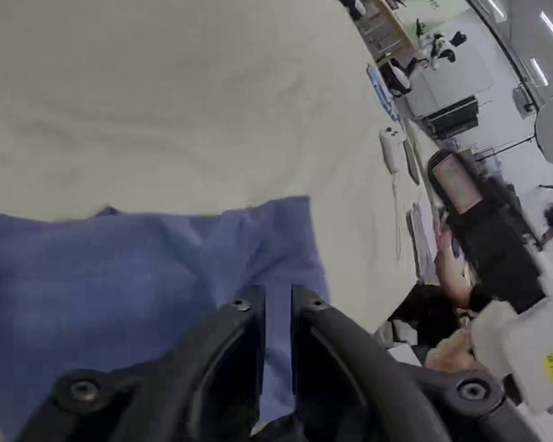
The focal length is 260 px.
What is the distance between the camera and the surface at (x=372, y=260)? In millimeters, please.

I'd say 396 millimeters.

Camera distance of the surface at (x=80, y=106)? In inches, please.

Roughly 5.4 inches from the viewpoint.

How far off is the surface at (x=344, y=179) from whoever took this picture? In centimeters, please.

Somewhere near 38.3 centimeters.

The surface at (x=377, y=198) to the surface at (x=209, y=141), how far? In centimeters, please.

That's roughly 35.3 centimeters.

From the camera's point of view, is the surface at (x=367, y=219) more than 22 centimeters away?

yes

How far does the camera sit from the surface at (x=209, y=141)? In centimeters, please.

About 22.0 centimeters from the camera.

